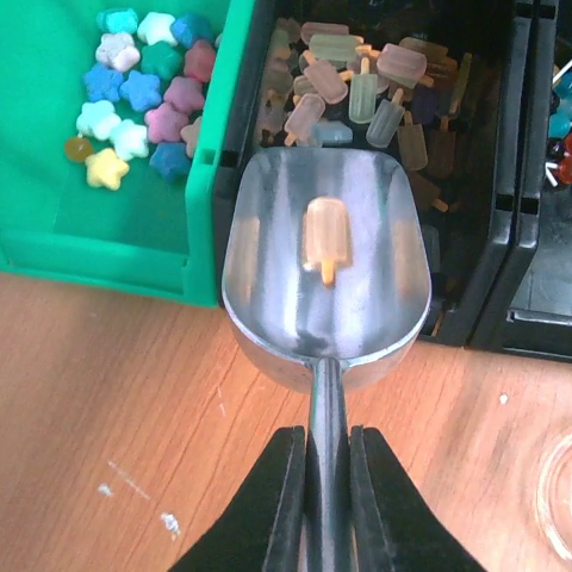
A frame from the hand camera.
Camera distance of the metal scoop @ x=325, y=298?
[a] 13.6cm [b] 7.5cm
a

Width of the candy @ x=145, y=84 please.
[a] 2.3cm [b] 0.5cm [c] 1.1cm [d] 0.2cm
a

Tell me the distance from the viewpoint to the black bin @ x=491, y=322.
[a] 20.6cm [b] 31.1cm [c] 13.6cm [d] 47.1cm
a

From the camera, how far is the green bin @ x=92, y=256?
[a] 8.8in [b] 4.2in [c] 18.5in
a

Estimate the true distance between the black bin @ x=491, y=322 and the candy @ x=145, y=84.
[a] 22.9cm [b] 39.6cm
a

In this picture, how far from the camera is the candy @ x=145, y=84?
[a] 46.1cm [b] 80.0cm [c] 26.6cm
c

